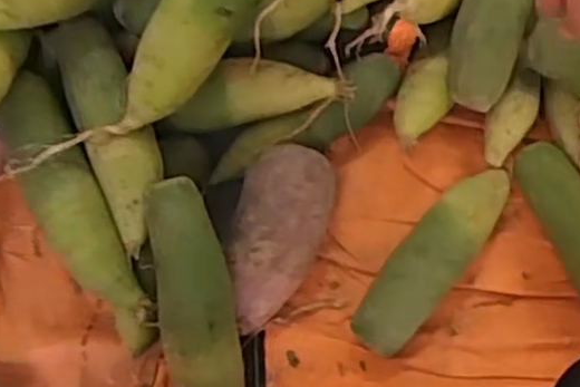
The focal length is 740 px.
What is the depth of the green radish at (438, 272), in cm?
63.5
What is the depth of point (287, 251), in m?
0.584
